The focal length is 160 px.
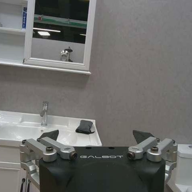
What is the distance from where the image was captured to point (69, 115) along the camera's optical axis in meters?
1.264

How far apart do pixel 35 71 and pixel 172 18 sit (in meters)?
1.166

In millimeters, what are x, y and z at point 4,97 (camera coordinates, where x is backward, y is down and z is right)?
(-1193, 11, -723)

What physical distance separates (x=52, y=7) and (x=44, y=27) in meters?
0.149

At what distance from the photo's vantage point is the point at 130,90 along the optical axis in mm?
1296

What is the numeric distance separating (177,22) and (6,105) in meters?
1.522

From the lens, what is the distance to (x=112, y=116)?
1.305m

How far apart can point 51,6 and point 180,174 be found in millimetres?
1588

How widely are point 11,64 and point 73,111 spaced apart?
1.876 ft

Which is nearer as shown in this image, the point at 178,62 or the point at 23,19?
the point at 23,19

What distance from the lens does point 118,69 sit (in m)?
1.265

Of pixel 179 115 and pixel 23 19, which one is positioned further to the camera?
pixel 179 115

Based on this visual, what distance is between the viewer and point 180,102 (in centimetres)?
135.3

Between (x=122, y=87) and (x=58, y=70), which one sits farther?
(x=122, y=87)

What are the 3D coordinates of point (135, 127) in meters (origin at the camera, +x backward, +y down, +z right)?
(-1.338, 0.271, 0.337)

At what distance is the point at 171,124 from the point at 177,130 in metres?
0.081

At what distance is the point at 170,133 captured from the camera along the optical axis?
4.513 feet

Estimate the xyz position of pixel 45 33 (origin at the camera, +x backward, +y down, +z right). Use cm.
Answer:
(-110.4, -45.3, -36.6)

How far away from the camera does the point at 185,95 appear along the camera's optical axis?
4.428 ft

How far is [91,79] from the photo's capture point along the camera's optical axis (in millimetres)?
1251

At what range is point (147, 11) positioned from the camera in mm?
1236
